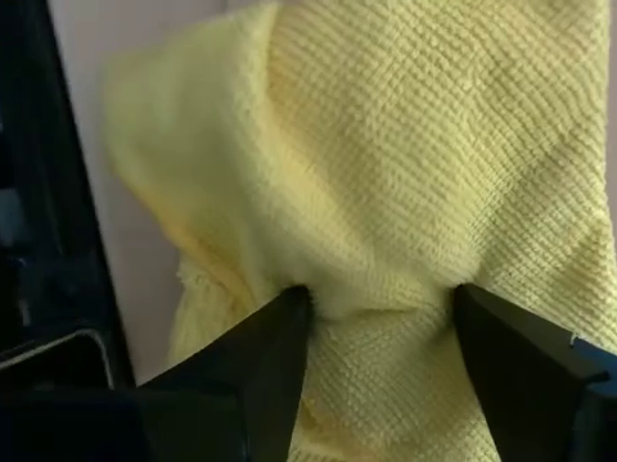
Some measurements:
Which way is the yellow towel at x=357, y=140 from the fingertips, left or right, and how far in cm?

left 0.9

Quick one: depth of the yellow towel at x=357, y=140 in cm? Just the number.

8.8

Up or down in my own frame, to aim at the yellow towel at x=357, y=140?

up

